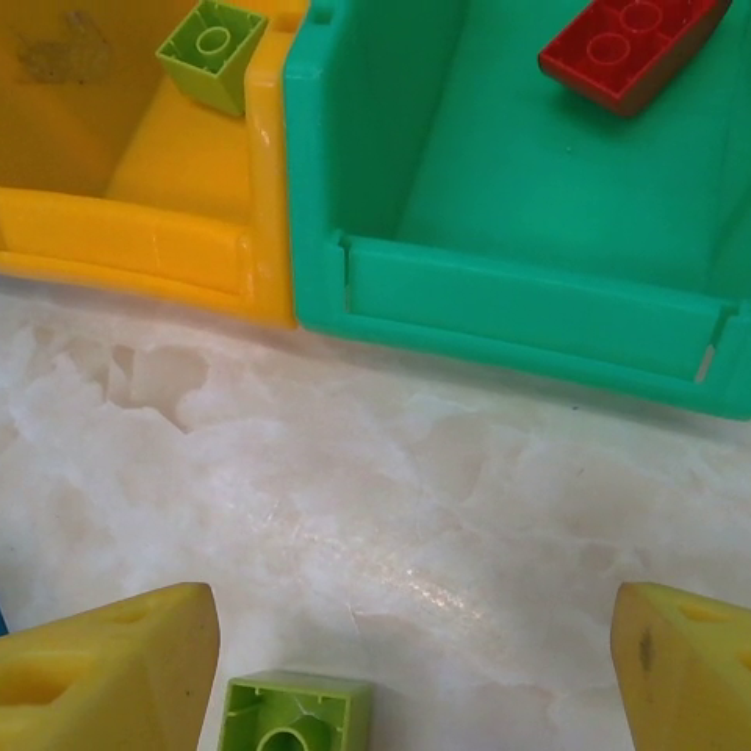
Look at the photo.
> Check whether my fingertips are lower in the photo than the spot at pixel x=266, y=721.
no
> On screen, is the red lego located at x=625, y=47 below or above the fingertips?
above
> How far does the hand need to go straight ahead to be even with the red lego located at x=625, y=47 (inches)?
5.9
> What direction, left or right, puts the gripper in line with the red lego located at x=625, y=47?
right
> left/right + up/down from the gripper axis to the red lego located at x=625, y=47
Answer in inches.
2.6 right / 3.3 up
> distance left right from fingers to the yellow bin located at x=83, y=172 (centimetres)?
12.1 left
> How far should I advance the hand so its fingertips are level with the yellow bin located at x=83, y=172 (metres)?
0.169
